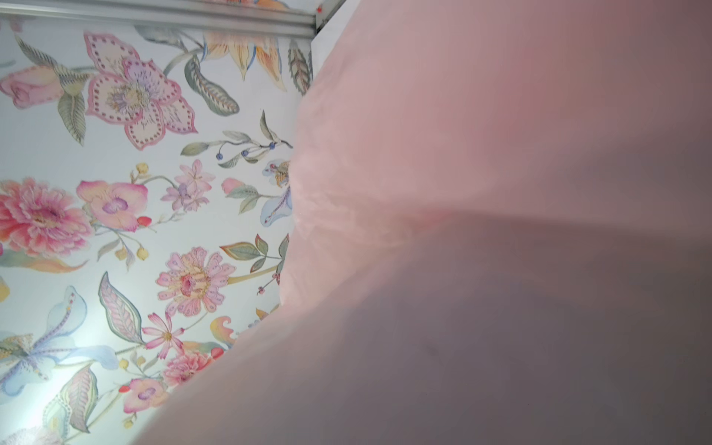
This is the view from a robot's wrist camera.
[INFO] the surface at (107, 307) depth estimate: 48.4cm
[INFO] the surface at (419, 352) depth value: 10.9cm
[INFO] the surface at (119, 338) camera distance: 50.5cm
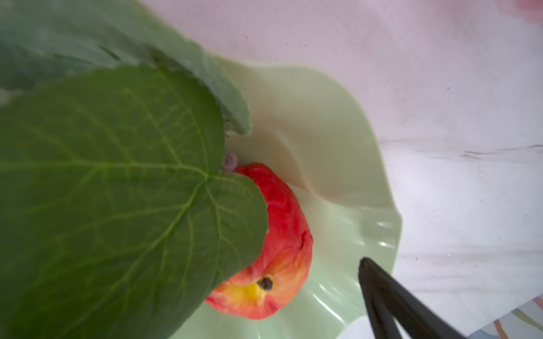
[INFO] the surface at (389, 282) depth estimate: 7.3cm
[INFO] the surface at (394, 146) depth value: 14.1cm
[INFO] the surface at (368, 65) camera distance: 11.4cm
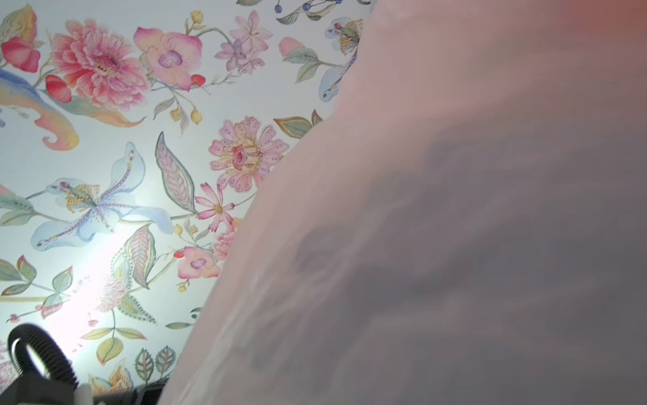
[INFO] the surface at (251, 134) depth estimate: 60.5cm
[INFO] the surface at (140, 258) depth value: 70.1cm
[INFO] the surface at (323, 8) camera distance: 50.9cm
